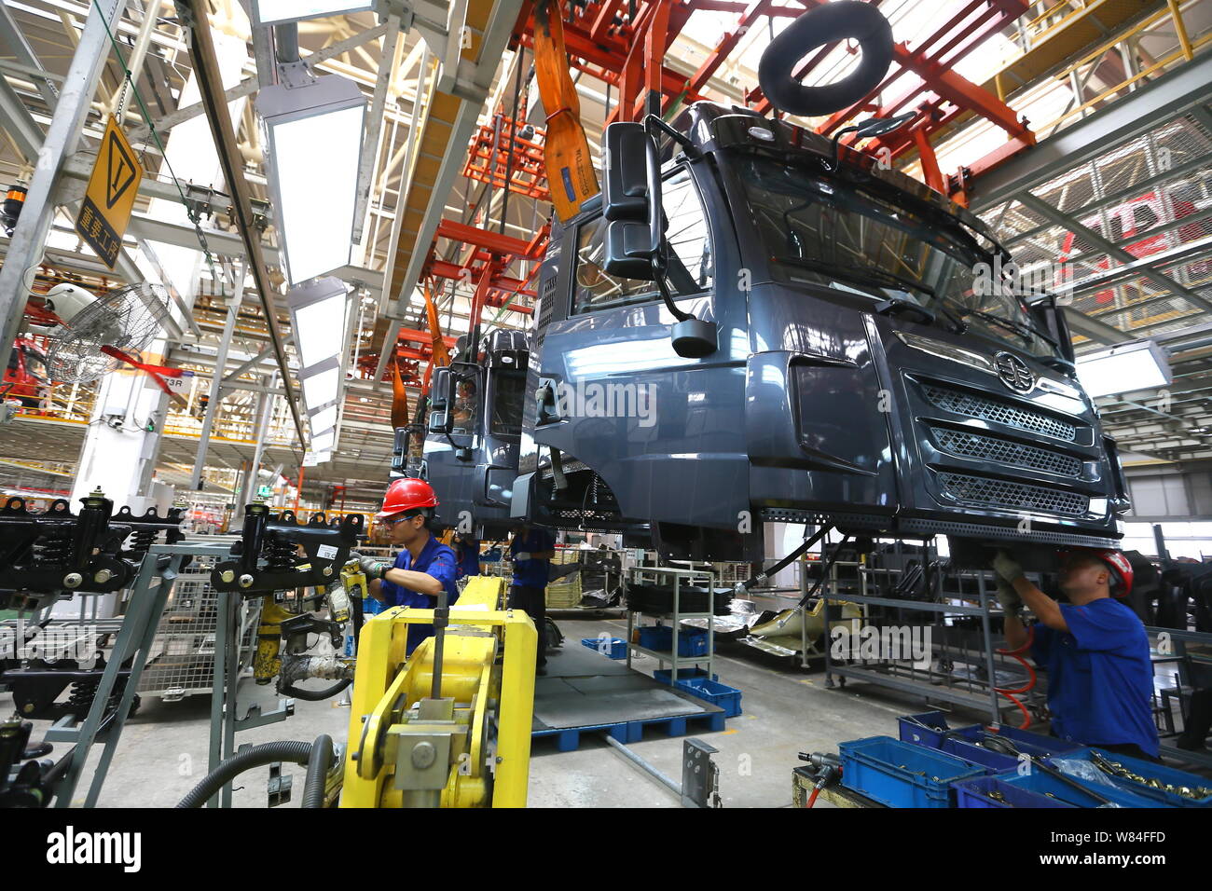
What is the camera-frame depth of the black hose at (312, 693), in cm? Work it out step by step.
Edge pixels: (277, 690), (351, 684)
Actual span across the view ≈ 41.9 cm
Span in pixels = sqrt((351 - 277)^2 + (690 - 684)^2) = 74 px
Focal length ≈ 530 px
Distance from the camera = focal length * actual span / span in pixels = 530 * 41.9 / 74 = 300.1 cm
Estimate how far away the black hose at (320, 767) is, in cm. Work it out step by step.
Edge pixels: (325, 734), (312, 808)
Actual span across the view ≈ 25.6 cm
Span in pixels = sqrt((325 - 312)^2 + (808 - 734)^2) = 75 px
Distance from the camera = focal length * actual span / span in pixels = 530 * 25.6 / 75 = 180.9 cm
